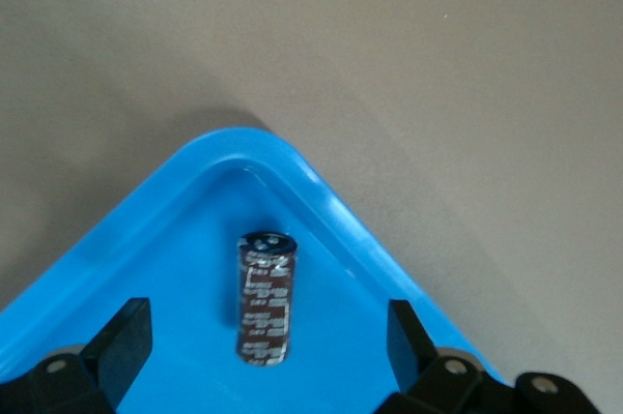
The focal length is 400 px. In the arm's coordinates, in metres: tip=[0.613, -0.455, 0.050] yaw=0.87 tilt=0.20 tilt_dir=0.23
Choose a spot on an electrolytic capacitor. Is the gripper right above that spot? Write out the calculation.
Electrolytic capacitor: pixel (266, 254)
Spot straight below the gripper: (264, 291)
Offset right in the picture ≈ 0.002 m
Offset up in the picture ≈ 0.019 m
Picture right, in the arm's axes = (cos(yaw), sin(yaw)) = (cos(0.87), sin(0.87)) = (0.645, 0.764)
Picture up, in the arm's axes = (-sin(yaw), cos(yaw)) = (-0.764, 0.645)
Move = offset right × picture right + offset up × picture up = 0.002 × (0.645, 0.764) + 0.019 × (-0.764, 0.645) = (-0.013, 0.014) m
New position = tip + move = (0.613, -0.455) + (-0.013, 0.014) = (0.600, -0.441) m
Distance to move = √((-0.013)² + 0.014²) = 0.019 m
Lined up (within 0.02 m)? 0.019 < 0.02, so yes
